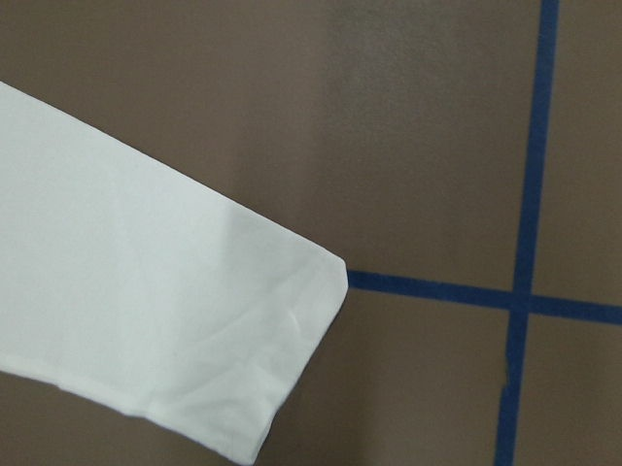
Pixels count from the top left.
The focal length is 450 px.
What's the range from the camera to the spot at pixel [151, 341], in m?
Maybe 0.260 m.

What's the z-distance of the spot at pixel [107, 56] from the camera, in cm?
It's about 27.6 cm away.

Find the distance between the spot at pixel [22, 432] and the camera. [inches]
The spot at pixel [22, 432] sits about 10.4 in away.

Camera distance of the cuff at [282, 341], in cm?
I'd estimate 25.2 cm.

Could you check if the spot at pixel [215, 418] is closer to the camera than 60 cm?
yes

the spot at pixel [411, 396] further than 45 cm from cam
no

